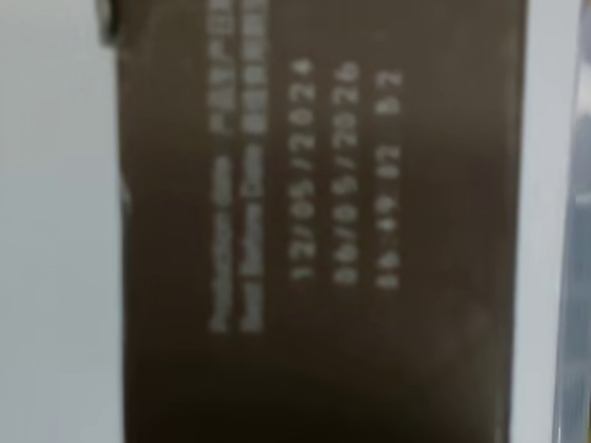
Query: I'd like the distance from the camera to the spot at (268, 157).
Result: 7.9 centimetres
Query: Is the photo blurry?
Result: Yes, it is blurry.
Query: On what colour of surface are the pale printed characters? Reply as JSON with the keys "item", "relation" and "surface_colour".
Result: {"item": "pale printed characters", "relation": "on", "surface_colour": "dark brown"}
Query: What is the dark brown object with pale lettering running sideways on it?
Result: It appears to be a product package, with its date information showing.
